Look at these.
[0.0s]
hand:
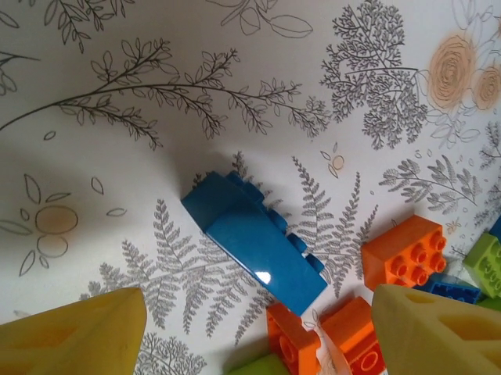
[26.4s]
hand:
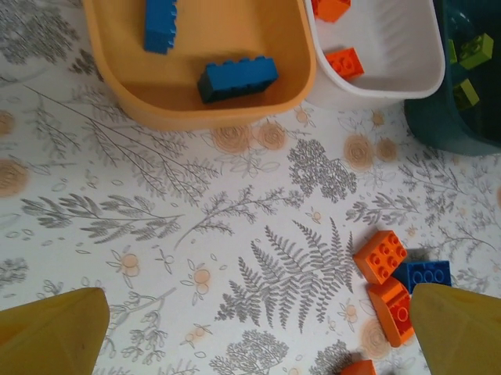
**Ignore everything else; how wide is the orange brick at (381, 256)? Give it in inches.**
2.0 inches

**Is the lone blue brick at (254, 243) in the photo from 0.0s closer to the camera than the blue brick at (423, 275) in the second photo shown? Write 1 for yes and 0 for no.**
1

